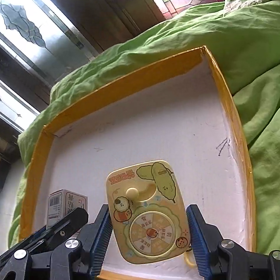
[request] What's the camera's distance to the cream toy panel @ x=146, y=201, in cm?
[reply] It's roughly 10.3 centimeters from the lens.
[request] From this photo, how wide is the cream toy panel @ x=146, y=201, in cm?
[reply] Looks like 4.5 centimeters.
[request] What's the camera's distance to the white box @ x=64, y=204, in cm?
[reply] Roughly 17.1 centimeters.
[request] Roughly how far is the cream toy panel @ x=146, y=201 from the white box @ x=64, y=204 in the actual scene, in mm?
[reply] 111 millimeters or so.
